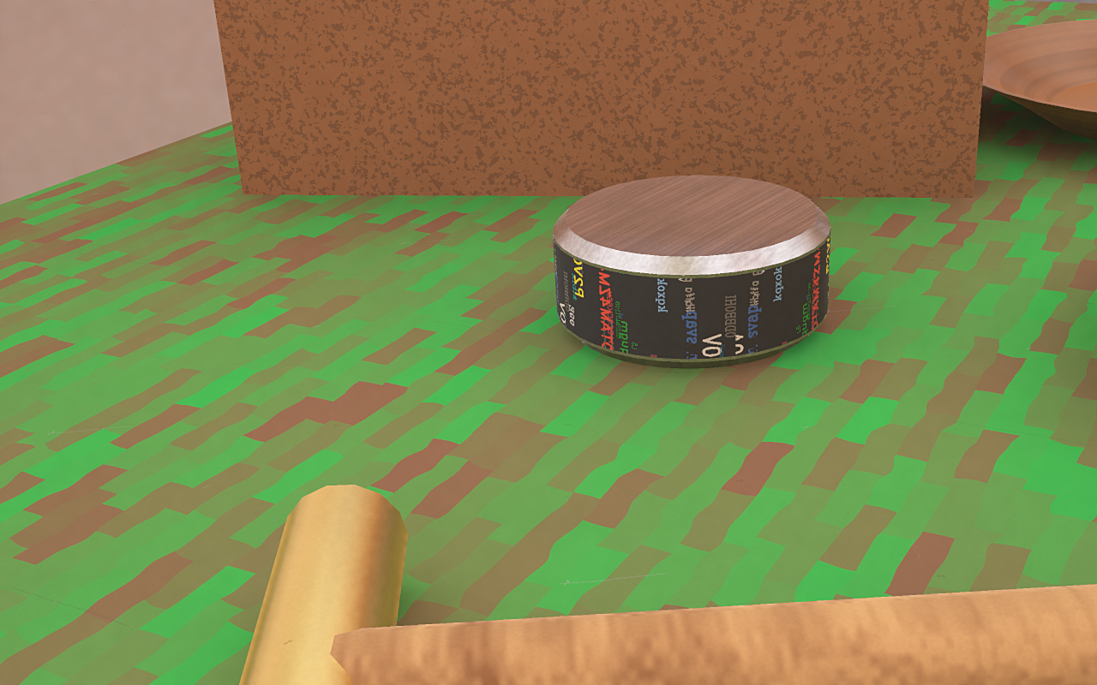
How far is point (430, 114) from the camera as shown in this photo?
54.3 centimetres

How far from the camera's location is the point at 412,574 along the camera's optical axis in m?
0.301

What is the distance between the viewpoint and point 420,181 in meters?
0.556

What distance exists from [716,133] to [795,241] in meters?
0.148

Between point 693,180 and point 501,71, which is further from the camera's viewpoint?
point 501,71

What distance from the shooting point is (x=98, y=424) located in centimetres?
37.9

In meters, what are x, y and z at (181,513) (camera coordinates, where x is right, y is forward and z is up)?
(-0.091, 0.331, -0.042)

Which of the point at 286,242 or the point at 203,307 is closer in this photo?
the point at 203,307

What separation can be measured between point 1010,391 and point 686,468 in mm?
98

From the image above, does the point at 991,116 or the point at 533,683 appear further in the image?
the point at 991,116

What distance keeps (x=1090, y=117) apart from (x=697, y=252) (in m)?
0.248

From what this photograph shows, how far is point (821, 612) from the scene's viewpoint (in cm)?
23.8

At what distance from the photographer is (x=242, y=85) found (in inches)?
21.72

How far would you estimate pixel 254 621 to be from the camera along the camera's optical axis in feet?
0.946

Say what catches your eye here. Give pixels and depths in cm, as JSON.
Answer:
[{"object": "can", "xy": [692, 271], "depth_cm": 37.6}]

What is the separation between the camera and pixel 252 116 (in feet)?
1.827

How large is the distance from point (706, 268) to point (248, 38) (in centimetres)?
25.7

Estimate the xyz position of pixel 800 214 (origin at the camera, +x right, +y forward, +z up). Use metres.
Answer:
(0.076, 0.405, 0.039)
